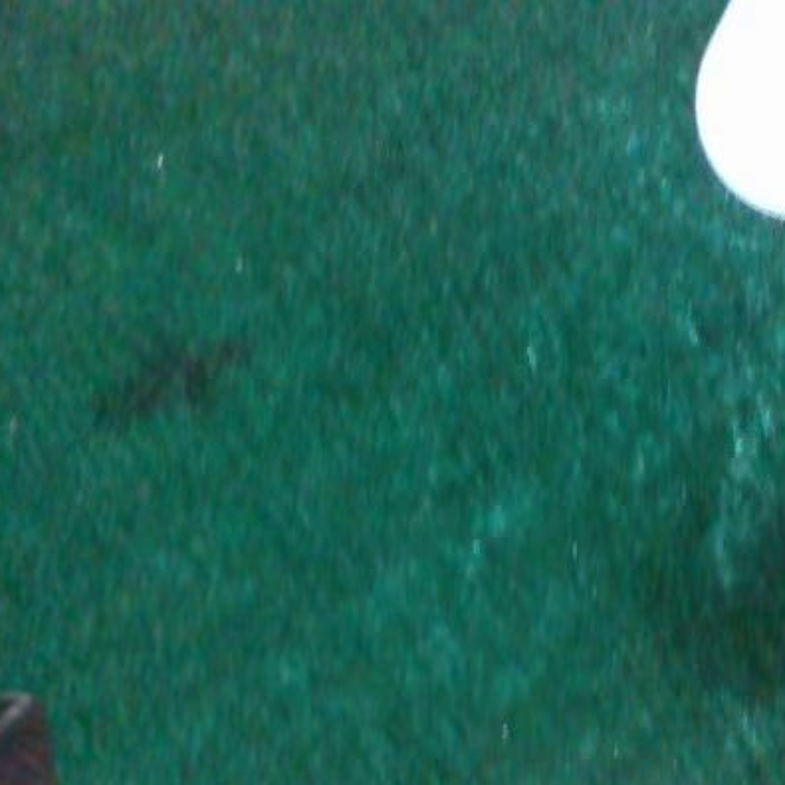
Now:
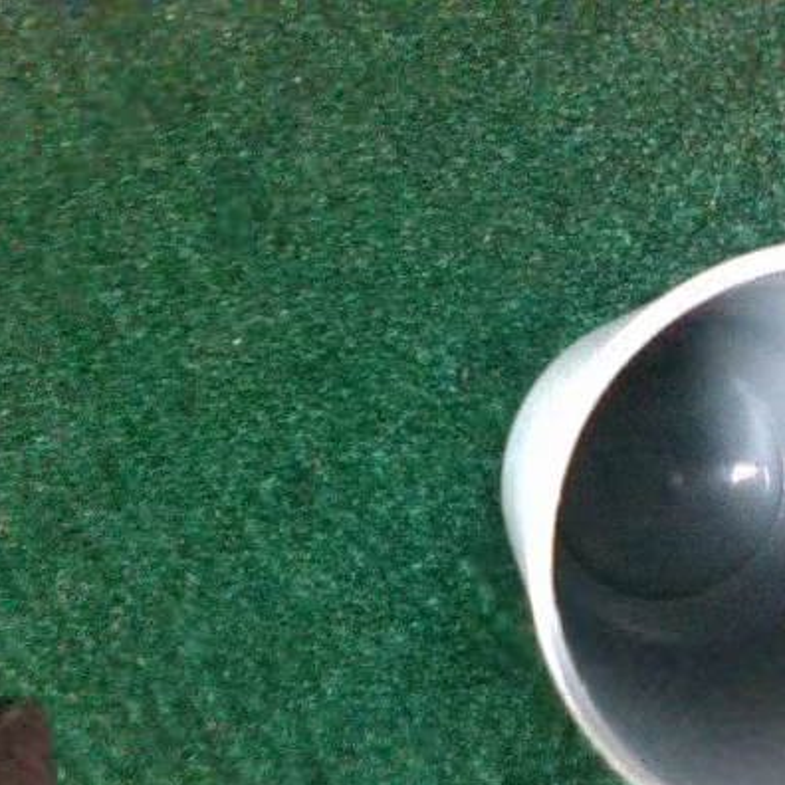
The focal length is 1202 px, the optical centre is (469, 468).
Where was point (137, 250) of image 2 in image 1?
out of view
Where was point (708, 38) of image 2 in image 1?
out of view
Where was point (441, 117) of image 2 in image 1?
out of view
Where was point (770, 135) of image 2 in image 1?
out of view
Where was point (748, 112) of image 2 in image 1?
out of view
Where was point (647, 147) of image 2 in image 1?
out of view
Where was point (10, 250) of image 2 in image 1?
out of view
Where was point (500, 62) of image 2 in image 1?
out of view
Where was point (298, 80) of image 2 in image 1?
out of view
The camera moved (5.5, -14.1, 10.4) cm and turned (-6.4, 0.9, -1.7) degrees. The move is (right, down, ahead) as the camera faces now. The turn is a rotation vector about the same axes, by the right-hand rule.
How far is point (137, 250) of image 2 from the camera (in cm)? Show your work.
Same point in image 1: out of view, so can't triangulate
Estimated depth ≈ 23.2 cm
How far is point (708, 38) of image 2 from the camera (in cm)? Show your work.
Same point in image 1: out of view, so can't triangulate
Estimated depth ≈ 23.4 cm
